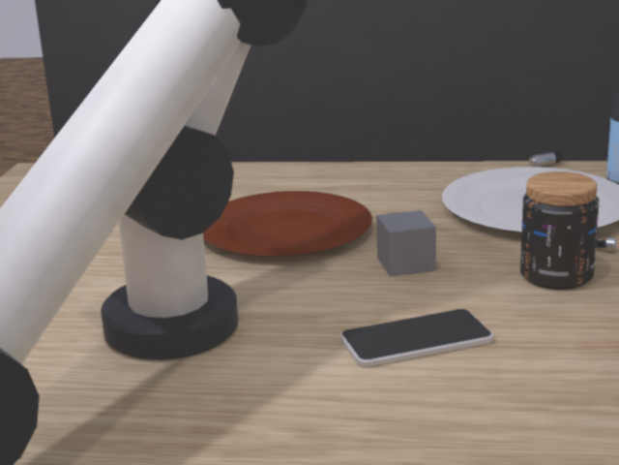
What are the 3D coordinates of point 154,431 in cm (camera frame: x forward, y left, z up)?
(89.9, 13.9, -17.8)

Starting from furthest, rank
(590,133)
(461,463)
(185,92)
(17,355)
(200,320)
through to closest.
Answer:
(590,133) → (200,320) → (185,92) → (461,463) → (17,355)

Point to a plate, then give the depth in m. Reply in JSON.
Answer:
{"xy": [288, 223], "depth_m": 1.339}

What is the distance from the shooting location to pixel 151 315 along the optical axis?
3.383 feet

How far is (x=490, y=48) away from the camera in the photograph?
5.528 feet

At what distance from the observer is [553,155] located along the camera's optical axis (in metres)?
1.512

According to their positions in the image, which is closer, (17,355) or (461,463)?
(17,355)

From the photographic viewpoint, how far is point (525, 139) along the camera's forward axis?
1737mm

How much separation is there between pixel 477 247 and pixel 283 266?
242 mm

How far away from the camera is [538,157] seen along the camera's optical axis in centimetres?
150.4

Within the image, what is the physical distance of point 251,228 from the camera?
1329 mm

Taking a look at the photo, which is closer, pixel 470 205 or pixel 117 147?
pixel 117 147

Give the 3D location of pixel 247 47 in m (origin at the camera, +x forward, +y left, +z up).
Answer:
(1.007, 0.062, 0.185)

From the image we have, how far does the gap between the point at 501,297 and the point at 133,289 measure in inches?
15.86

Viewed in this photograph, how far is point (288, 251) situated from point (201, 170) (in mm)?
279

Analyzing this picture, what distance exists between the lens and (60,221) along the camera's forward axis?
0.788 metres

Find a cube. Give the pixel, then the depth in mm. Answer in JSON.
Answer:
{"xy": [406, 242], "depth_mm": 1168}

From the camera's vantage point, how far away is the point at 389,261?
3.845 feet

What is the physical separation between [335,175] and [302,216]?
180mm
